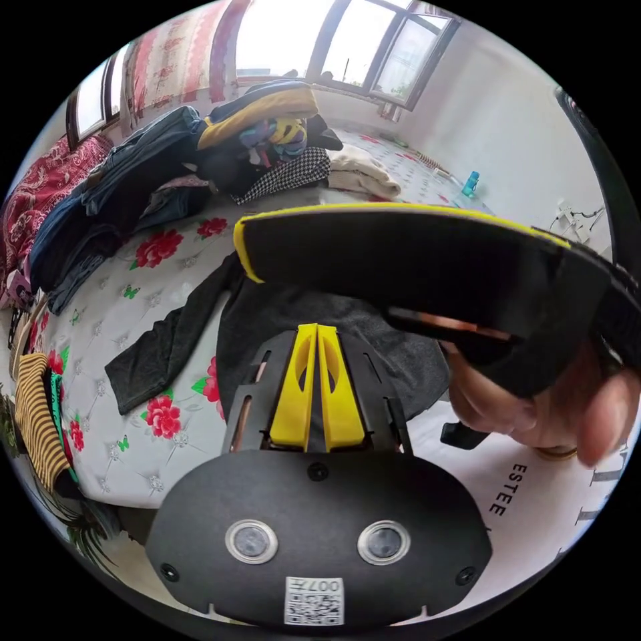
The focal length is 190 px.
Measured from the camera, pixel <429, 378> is 414 mm away.
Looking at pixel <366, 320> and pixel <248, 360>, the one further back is pixel <366, 320>.
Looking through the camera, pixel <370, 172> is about 627 mm away.
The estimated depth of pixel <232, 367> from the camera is 340 mm.
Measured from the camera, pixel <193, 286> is 388 mm away.
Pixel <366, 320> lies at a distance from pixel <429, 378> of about 218 mm.
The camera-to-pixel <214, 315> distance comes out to 374 mm.
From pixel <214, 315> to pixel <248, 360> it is 132 mm.
